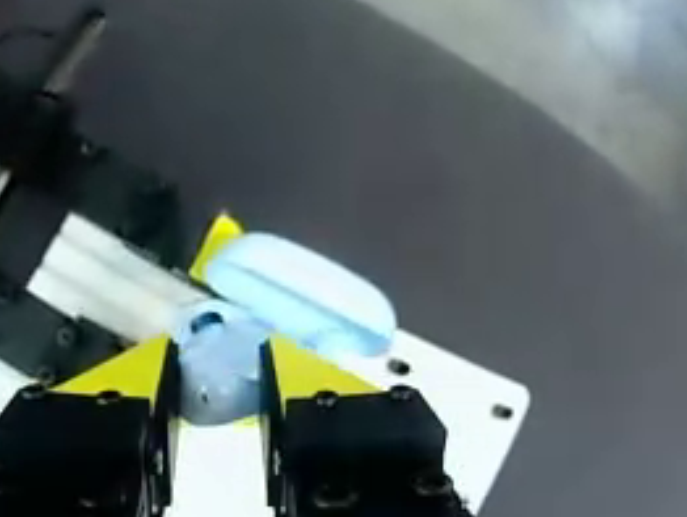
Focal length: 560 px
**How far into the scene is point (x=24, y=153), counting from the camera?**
Roughly 124 millimeters.

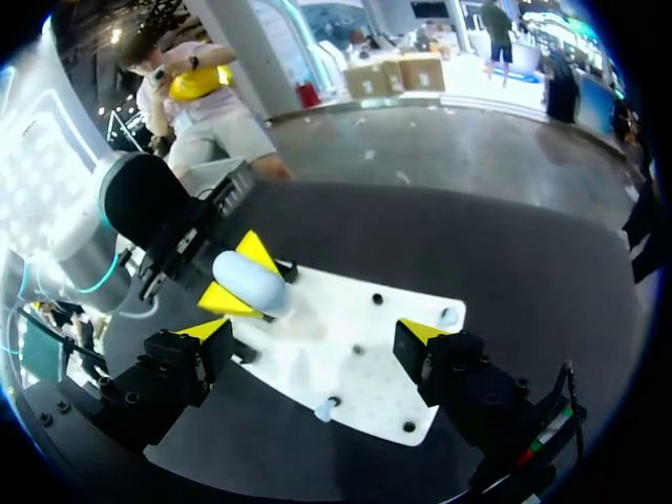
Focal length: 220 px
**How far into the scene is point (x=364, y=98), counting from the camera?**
Roughly 2541 millimeters.

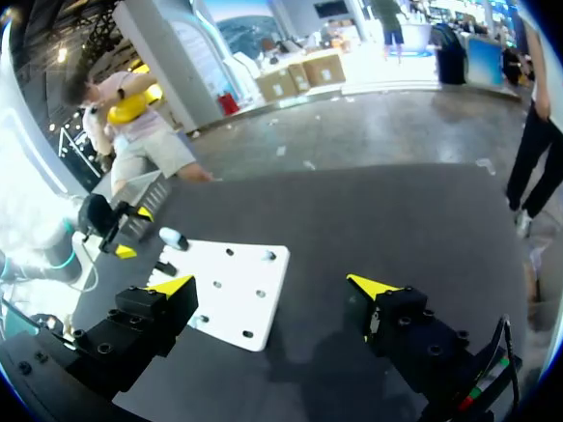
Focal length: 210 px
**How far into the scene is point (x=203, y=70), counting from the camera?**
Roughly 2623 millimeters.

